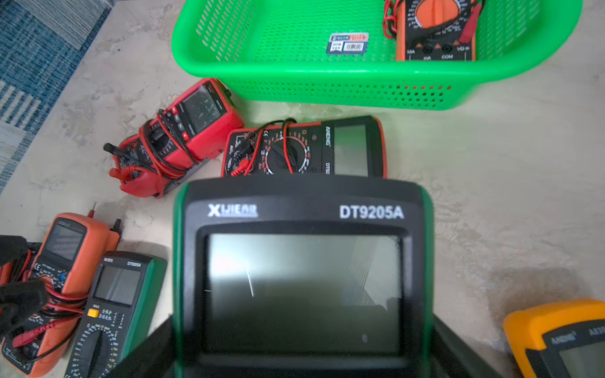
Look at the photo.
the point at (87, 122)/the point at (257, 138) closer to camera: point at (257, 138)
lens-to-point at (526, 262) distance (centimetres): 20
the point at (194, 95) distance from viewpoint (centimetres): 30
